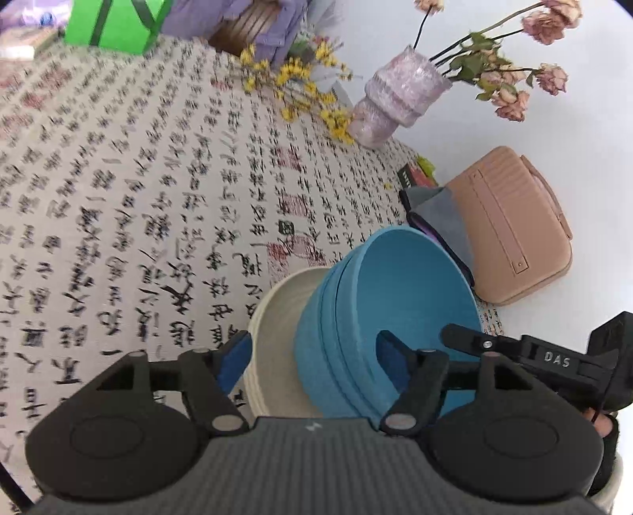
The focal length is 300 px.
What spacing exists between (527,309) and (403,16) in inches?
56.24

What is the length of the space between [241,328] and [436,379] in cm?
19.5

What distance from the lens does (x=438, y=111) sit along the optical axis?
0.85 m

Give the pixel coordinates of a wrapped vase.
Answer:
(396,99)

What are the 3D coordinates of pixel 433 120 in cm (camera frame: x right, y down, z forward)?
(40.2, -48.6, 86.5)

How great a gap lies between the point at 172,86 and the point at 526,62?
3.117 ft

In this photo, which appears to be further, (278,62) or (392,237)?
(278,62)

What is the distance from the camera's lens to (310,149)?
1.524 ft

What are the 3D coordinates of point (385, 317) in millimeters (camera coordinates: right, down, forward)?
(57, 43, 232)

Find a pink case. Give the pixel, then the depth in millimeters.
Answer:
(510,226), 497 millimeters

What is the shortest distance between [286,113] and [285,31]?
0.66m

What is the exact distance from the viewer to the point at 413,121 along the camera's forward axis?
553 millimetres

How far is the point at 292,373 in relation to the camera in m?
0.23

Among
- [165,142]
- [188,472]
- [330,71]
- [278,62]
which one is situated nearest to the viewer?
[188,472]

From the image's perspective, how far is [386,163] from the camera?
0.63m

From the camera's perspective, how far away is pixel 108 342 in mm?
171

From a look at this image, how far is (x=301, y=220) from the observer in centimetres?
36.0

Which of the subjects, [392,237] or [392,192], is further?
[392,192]

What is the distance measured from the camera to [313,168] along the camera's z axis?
43.8cm
